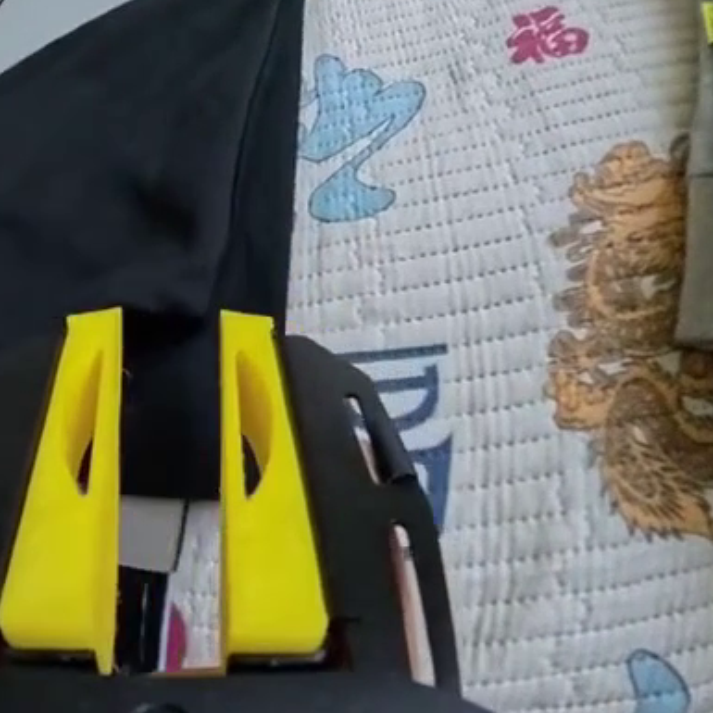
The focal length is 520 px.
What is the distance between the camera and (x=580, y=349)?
214mm

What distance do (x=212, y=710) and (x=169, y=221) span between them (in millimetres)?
255

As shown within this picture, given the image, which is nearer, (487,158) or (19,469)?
(19,469)

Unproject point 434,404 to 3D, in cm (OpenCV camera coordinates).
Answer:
(3.2, 1.9, 21.9)

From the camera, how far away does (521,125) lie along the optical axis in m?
0.26

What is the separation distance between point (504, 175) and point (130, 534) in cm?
24.3

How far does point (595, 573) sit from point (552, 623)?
23 mm

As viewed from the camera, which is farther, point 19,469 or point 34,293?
point 34,293

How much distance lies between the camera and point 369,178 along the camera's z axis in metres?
0.27

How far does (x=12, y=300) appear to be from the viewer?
268 mm

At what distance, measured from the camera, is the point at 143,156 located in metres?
0.28

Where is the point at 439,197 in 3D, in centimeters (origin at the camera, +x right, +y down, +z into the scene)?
(4.3, -7.5, 25.3)

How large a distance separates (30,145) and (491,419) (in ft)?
1.20

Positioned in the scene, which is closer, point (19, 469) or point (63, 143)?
point (19, 469)

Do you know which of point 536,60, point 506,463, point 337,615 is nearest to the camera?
point 337,615

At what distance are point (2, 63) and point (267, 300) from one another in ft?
1.72

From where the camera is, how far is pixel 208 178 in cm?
26.1

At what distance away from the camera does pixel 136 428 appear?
22.5 centimetres

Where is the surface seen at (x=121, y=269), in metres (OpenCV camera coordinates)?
(-0.124, -0.047, 0.257)

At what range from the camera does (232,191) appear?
10.09 inches

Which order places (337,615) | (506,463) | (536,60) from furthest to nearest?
(536,60) > (506,463) > (337,615)

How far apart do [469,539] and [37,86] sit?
456mm

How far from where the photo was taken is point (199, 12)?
12.57 inches
